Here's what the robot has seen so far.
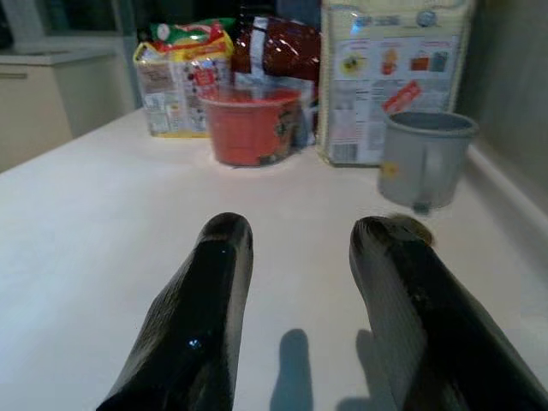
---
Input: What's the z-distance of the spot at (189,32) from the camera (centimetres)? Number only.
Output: 56.9
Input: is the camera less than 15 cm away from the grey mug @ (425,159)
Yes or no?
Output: No
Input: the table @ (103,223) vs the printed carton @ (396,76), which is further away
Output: printed carton
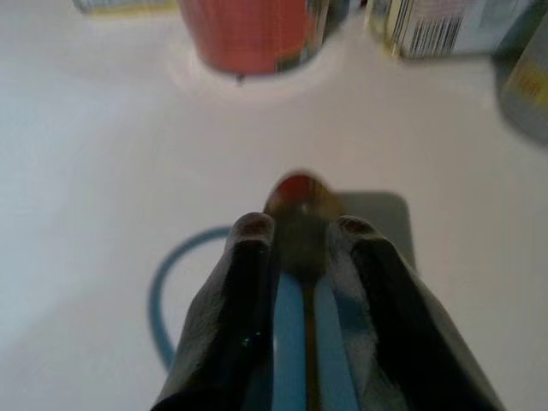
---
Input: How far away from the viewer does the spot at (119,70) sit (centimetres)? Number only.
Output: 26.0
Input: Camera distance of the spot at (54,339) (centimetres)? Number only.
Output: 14.3
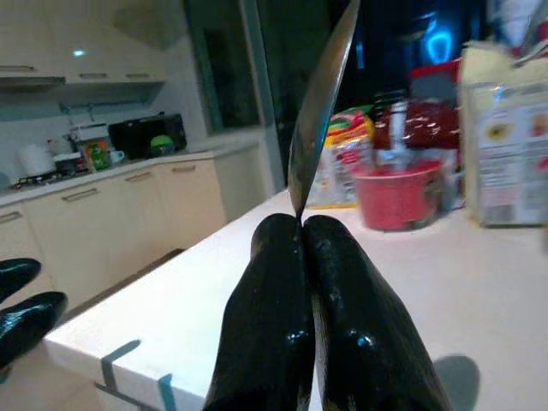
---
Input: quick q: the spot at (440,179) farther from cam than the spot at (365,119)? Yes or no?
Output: No
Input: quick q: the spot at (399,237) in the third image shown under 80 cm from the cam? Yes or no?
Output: Yes
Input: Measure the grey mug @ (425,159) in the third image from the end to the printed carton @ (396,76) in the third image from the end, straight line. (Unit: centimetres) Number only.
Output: 11.7
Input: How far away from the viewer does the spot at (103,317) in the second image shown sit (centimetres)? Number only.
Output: 14.7
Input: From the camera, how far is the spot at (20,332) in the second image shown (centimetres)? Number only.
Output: 14.6
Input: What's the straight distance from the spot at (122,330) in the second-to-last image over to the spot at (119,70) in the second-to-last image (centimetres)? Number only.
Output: 19.9
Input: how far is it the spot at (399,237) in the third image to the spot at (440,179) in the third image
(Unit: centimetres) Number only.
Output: 9.7
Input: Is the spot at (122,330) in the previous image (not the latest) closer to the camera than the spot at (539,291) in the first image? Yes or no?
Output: Yes
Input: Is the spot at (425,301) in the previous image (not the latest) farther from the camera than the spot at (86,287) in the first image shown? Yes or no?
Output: No
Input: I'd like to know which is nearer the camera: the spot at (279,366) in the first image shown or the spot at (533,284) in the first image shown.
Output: spot at (279,366) in the first image shown
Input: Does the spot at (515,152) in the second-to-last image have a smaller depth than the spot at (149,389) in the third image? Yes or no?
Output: Yes
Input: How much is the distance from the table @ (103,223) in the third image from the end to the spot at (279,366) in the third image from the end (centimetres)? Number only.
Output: 22.2
